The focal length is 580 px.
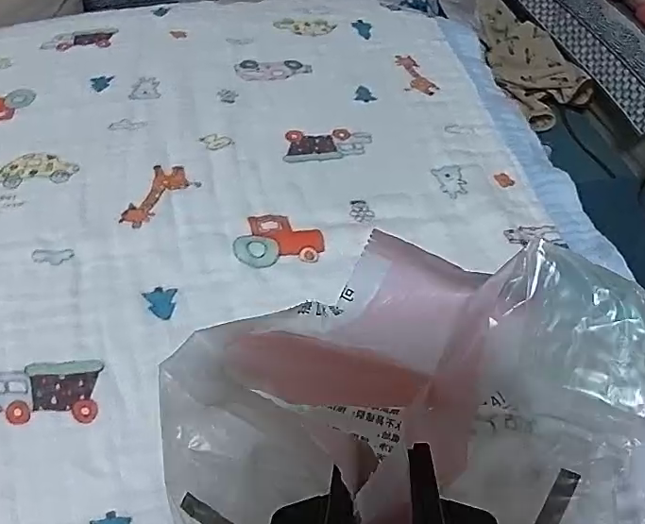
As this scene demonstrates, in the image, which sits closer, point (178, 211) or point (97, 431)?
point (97, 431)

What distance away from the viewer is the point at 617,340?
124mm

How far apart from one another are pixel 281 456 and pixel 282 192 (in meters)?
0.204

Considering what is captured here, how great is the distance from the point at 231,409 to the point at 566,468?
7.6 centimetres

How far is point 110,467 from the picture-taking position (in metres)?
0.205

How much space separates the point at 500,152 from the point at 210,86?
19.8 centimetres

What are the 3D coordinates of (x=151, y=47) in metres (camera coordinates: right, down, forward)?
(-0.127, -0.158, 0.394)

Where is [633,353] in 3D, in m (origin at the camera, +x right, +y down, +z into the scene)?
(0.073, 0.021, 0.123)

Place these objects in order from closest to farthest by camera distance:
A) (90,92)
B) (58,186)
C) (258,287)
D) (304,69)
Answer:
(258,287), (58,186), (90,92), (304,69)

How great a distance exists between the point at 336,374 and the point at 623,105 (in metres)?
0.991

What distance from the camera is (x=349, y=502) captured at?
0.311 ft

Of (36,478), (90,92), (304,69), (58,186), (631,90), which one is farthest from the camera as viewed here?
(631,90)

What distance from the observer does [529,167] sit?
0.368 m

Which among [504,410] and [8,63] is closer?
[504,410]

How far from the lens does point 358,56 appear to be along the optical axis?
1.392ft

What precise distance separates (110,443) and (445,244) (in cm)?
19.7

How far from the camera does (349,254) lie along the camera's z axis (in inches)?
11.58

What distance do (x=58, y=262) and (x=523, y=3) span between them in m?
1.136

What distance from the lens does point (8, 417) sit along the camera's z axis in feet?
0.687

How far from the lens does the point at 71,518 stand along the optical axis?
18.9 cm

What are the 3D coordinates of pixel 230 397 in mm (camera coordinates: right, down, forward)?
(-21, 30, 129)

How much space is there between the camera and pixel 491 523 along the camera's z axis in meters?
0.083

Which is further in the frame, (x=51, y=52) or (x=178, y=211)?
(x=51, y=52)
